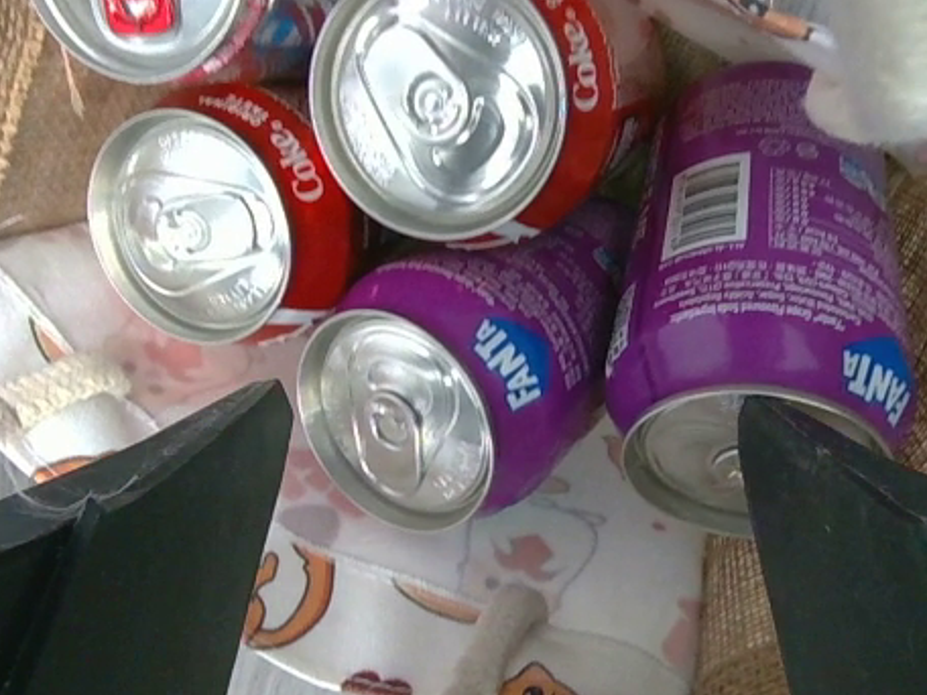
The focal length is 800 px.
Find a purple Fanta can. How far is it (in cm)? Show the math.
Location: (761, 283)
Edge pixels: (616, 317), (897, 278)
Span in pixels = √((897 − 616)² + (317 − 278)²) = 284 px
Real span ≈ 5.9 cm
Distance = focal length × real span ÷ span in pixels = 800 × 5.9 ÷ 284 = 16.6 cm
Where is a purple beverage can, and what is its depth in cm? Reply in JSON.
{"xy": [450, 381], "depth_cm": 17.0}
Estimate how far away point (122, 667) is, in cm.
8.9
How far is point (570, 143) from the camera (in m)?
0.156
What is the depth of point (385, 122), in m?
0.159
